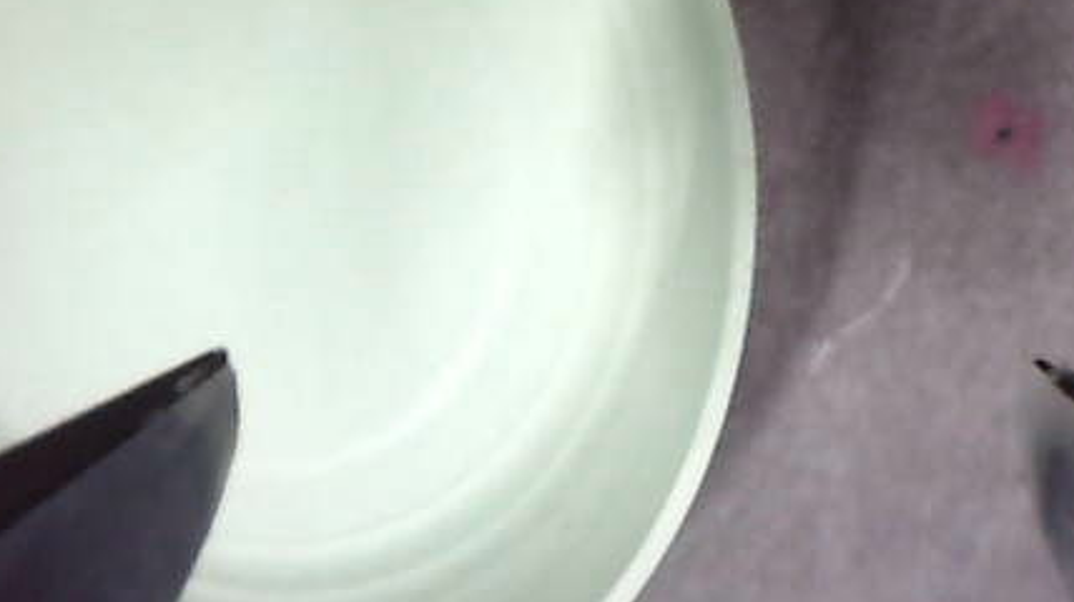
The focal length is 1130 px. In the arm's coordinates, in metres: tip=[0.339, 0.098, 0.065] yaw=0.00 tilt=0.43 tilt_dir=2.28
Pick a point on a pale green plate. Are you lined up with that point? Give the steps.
Pale green plate: pixel (282, 18)
Spot straight below the gripper: (718, 327)
Gap right in the picture ≈ -0.084 m
Gap up in the picture ≈ 0.049 m
Picture right, in the arm's axes = (cos(yaw), sin(yaw)) = (cos(0.00), sin(0.00)) = (1.000, 0.000)
Picture up, in the arm's axes = (-sin(yaw), cos(yaw)) = (0.000, 1.000)
Move = gap right × picture right + gap up × picture up = -0.084 × (1.000, 0.000) + 0.049 × (0.000, 1.000) = (-0.084, 0.049) m
Target = tip + move = (0.339, 0.098) + (-0.084, 0.049) = (0.255, 0.147) m
Distance to move = √((-0.084)² + 0.049²) = 0.097 m
Lined up (within 0.02 m)? 0.097 ≥ 0.02, so no
